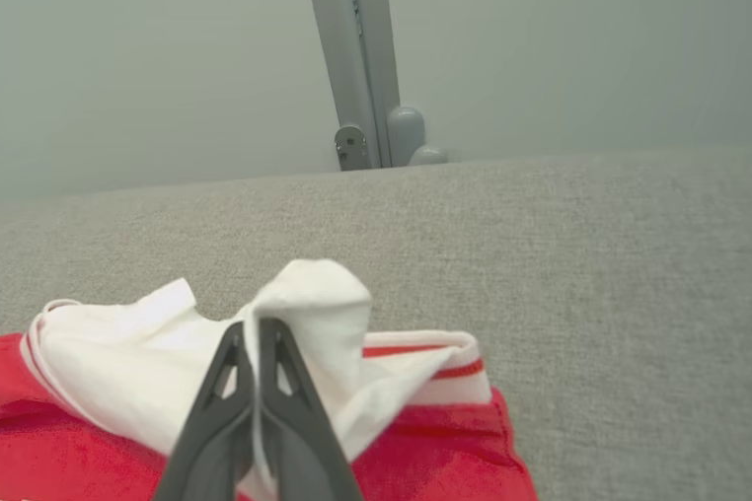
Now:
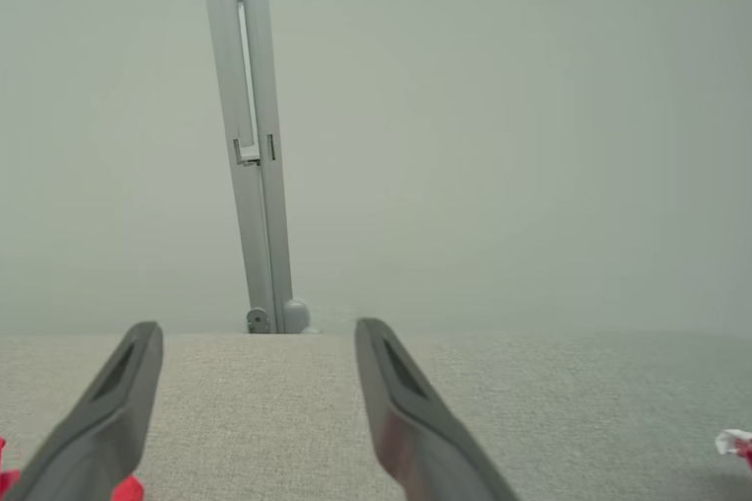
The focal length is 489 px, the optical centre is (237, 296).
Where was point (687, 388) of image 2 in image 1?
out of view
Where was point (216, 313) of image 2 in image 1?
[288, 140]
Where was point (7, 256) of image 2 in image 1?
[35, 96]
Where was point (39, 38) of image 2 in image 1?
out of view
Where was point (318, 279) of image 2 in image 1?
[429, 75]
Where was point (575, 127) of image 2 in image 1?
out of view
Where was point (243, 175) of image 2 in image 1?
out of view
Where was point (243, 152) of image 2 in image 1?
out of view
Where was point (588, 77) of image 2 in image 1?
out of view
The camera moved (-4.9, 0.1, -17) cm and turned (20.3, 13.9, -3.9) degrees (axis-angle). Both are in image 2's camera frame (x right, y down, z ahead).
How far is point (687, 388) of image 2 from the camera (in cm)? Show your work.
Match in image 1: out of view, so can't triangulate
Depth ≈ 33.1 cm
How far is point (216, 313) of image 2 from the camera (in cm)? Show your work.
Match in image 1: (288, 140)
Lens distortion: small
Corrected for the turn = (288, 140) rotated by (-20.3, -13.9, 3.9) degrees = (172, 318)
Shift in x = 172 − 216 = -44 px
Pixels from centre = 172 − 237 = -65 px
Depth = (focal length × move right − pixels from centre × move ahead) / shift = (489 × (-4.9) − (-65) × (-17)) / (-44) = (-2396.1 − 1105) / (-44) = -3501.1 / (-44) = 79.6 cm
